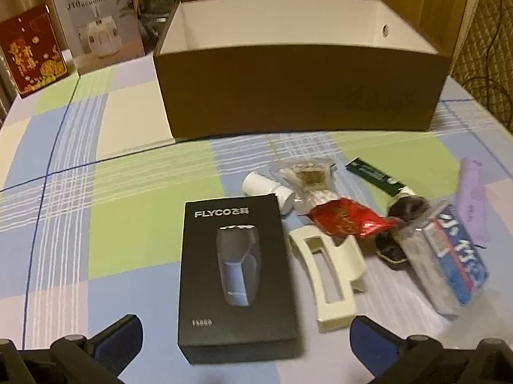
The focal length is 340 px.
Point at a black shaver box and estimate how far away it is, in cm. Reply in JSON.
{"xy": [236, 313], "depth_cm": 21.9}
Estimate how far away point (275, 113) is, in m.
0.37
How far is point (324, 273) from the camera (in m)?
0.28
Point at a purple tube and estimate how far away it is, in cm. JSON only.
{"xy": [471, 192], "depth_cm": 30.1}
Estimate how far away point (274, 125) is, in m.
0.39
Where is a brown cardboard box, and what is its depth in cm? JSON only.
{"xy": [302, 59], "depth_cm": 31.1}
